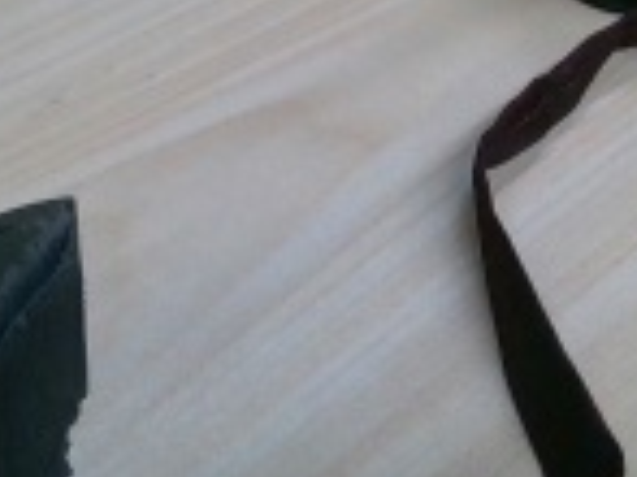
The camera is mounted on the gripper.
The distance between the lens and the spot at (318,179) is 7.3 in.
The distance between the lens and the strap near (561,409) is 6.3 in.
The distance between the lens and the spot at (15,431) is 3.1 in.
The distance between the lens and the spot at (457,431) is 6.2 in.
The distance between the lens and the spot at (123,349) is 6.4 in.
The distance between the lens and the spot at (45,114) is 7.5 in.
